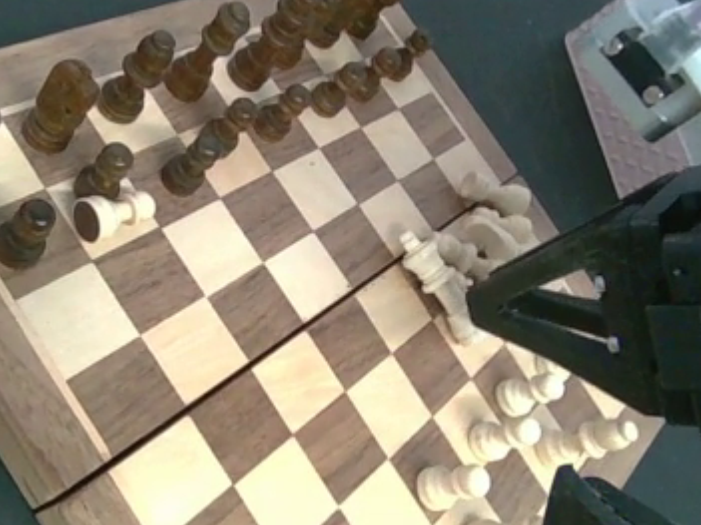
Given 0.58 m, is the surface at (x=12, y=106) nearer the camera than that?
yes
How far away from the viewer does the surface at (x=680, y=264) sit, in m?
0.228 m
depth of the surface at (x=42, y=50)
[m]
0.275 m
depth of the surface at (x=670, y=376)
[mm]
239 mm
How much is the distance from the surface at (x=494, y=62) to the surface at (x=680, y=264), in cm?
29.8 cm
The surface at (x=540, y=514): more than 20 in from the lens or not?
no
